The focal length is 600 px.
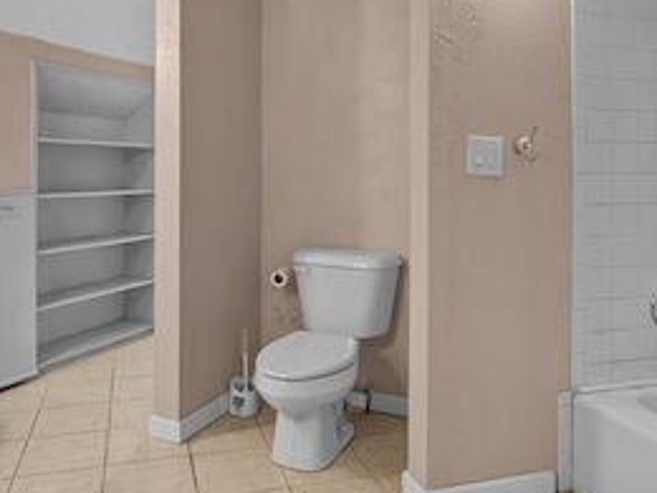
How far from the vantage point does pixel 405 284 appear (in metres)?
2.62

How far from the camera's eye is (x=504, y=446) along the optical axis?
6.68 feet

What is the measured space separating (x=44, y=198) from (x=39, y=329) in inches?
30.0

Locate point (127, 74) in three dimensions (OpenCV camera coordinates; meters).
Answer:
(-1.21, -1.06, 3.48)

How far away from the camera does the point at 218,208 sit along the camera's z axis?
2.54 metres

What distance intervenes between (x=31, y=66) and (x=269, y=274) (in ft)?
5.20

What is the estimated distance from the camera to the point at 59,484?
2.20 meters

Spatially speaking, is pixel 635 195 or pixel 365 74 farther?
pixel 365 74

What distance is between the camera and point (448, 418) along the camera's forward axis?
1968 mm

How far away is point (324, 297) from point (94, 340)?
1.79 meters

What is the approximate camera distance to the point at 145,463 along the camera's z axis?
233cm

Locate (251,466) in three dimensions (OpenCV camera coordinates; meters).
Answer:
(-0.28, 0.76, 2.30)

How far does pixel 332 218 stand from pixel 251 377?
790 millimetres

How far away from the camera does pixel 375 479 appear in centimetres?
222

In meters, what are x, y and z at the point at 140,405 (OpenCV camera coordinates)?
(-0.85, 0.69, 2.86)

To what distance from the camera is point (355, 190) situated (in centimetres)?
267

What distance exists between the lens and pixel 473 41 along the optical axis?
5.90 ft

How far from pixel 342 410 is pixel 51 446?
3.77ft

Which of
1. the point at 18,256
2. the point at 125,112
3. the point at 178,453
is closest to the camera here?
the point at 178,453

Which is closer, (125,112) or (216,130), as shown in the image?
(216,130)

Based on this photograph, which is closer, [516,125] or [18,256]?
[516,125]

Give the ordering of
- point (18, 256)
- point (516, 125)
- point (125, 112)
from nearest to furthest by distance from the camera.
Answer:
1. point (516, 125)
2. point (18, 256)
3. point (125, 112)

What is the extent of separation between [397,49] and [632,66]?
0.95 meters
